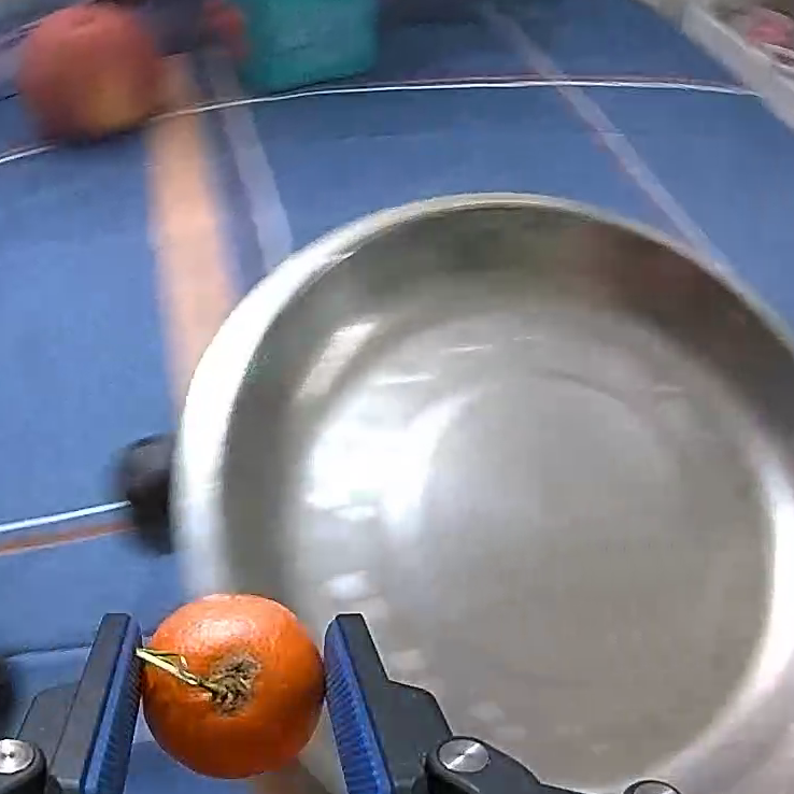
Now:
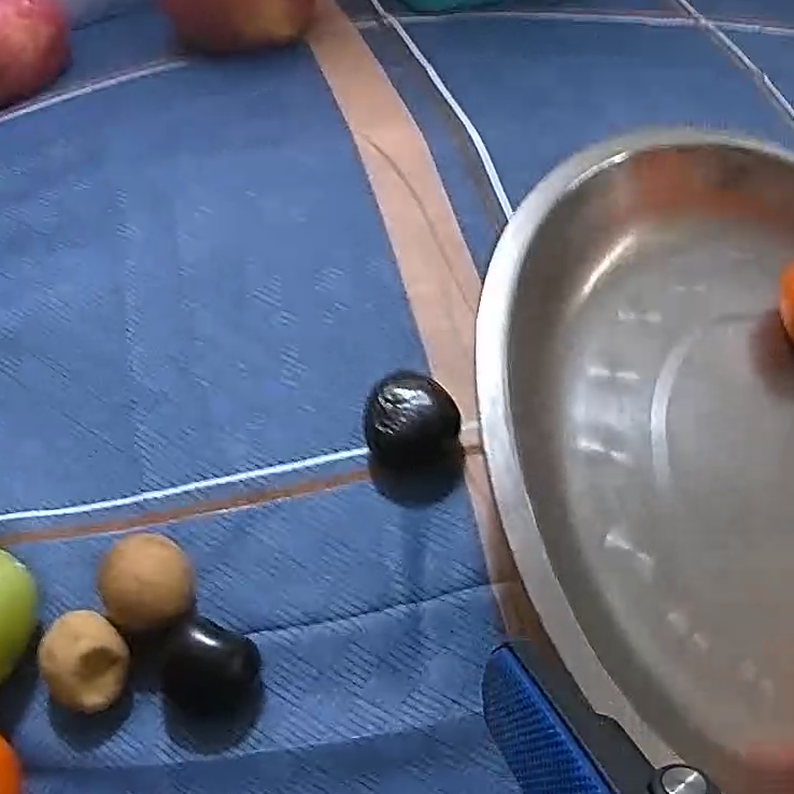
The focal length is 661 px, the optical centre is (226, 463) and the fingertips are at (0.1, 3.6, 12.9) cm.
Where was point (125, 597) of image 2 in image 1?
out of view
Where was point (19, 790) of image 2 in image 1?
out of view
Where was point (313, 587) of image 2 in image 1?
[72, 618]
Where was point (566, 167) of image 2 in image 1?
[336, 239]
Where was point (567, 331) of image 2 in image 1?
[313, 395]
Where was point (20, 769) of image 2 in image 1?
out of view
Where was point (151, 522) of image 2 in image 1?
out of view
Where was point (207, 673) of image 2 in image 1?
out of view
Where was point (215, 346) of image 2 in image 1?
[23, 410]
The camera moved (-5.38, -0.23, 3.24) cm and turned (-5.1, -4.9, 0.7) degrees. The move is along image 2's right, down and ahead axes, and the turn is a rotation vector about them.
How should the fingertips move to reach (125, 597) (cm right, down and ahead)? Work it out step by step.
In image 1: out of view, so can't triangulate
Estimated depth ≈ 16.4 cm
Right of the camera = (x - centre x) * depth / focal length = (125 - 226) * 16.4 / 661 = -2.5 cm
Down from the camera = (y - centre y) * depth / focal length = (597 - 463) * 16.4 / 661 = 3.3 cm
From the fingertips = (right, down, depth) - fingertips = (-2.5, 3.3, 16.4) - (0.1, 3.6, 12.9) = (-2.6, -0.3, 3.5) cm
Between the fingers? no
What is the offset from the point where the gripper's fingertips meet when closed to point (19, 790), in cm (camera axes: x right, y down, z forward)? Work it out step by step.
In image 1: out of view, so can't triangulate
Estimated depth ≈ 15.4 cm
Right of the camera ≈ -5.5 cm
Down from the camera ≈ 8.7 cm
From the fingertips = (right, down, depth) - fingertips = (-5.5, 8.7, 15.4) - (0.1, 3.6, 12.9) = (-5.6, 5.1, 2.5) cm
Between the fingers? no
